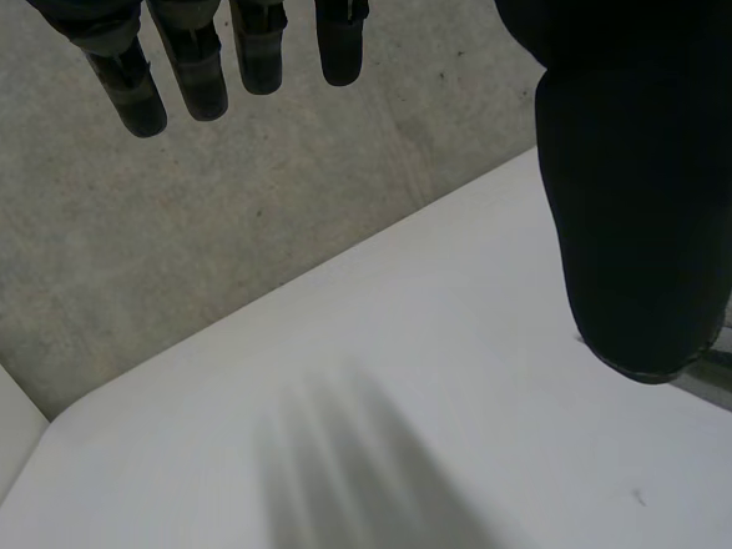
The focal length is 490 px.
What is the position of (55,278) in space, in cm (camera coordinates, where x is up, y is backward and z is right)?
(-0.5, -58.2, -37.5)

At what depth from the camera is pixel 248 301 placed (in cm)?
65.9

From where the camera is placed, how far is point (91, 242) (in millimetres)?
585

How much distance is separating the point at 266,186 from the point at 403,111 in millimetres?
212

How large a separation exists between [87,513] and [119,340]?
11.42 inches

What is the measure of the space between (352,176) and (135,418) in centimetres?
39.2

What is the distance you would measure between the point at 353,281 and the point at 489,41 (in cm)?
39.9

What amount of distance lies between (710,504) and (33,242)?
657mm

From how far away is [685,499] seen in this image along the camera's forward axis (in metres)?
0.18

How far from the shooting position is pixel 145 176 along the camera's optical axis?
1.919 feet

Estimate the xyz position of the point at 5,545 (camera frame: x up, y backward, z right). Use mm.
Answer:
(-215, -383, -286)

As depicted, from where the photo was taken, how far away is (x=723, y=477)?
18.7 centimetres

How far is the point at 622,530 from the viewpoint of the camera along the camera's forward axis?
0.607ft

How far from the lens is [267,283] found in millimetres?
662

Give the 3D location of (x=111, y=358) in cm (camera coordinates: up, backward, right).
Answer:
(-10.9, -62.3, -32.8)

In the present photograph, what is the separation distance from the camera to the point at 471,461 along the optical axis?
0.814 feet

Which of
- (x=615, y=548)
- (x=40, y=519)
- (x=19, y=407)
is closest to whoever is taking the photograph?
(x=615, y=548)

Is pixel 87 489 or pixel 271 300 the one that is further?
pixel 271 300

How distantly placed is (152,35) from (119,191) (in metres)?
0.18

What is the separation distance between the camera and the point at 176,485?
346mm

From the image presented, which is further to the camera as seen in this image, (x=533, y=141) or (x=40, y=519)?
(x=533, y=141)

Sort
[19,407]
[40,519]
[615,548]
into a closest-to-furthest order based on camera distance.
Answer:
[615,548], [40,519], [19,407]

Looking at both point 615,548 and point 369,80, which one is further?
point 369,80
